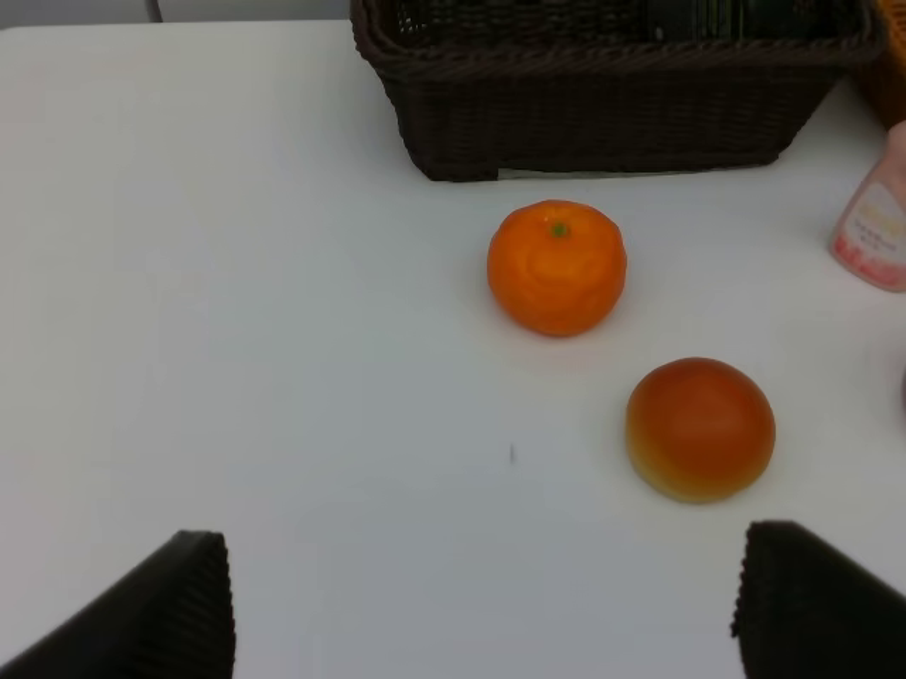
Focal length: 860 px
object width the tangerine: 7 centimetres.
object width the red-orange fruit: 6 centimetres.
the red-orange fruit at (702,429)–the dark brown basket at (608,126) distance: 19 centimetres.
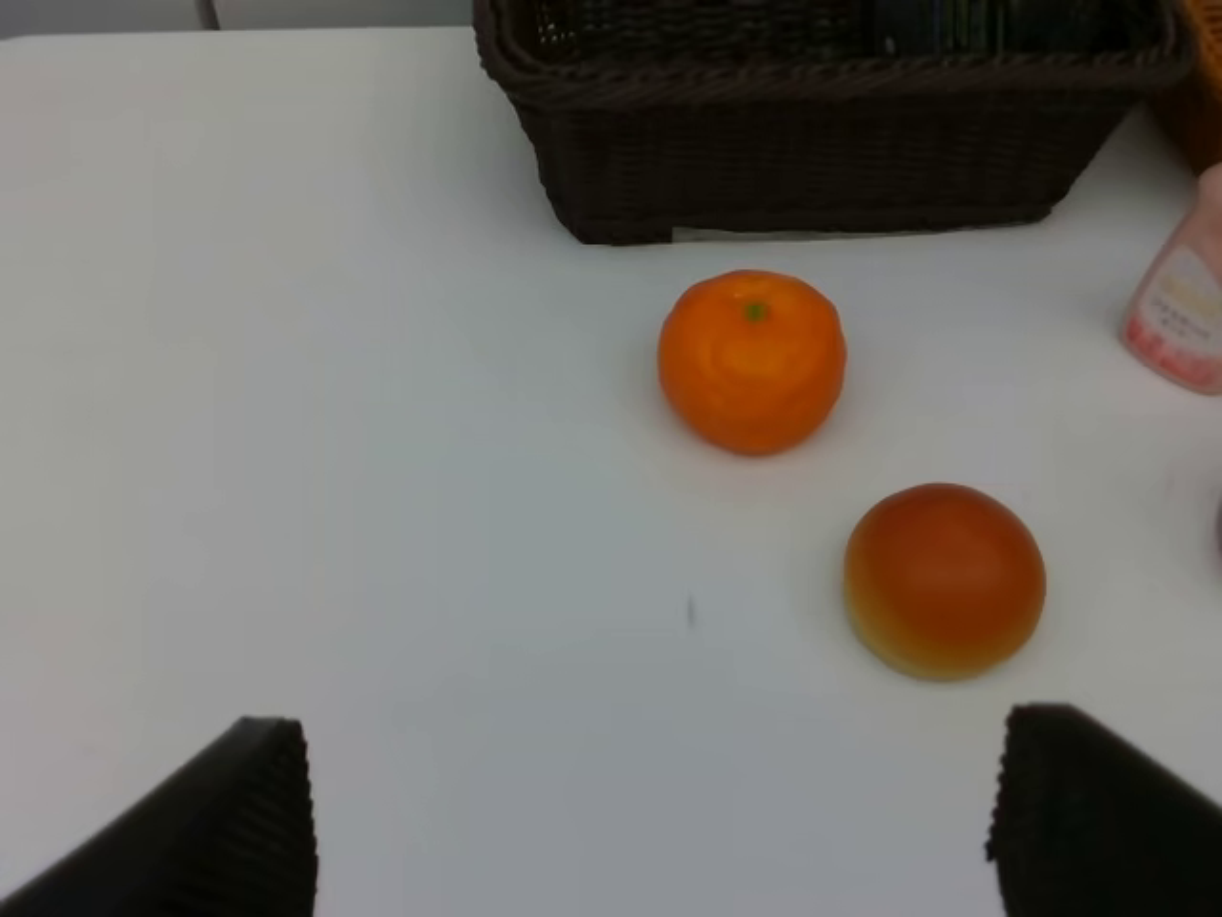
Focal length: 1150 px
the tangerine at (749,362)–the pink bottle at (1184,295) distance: 16 centimetres.
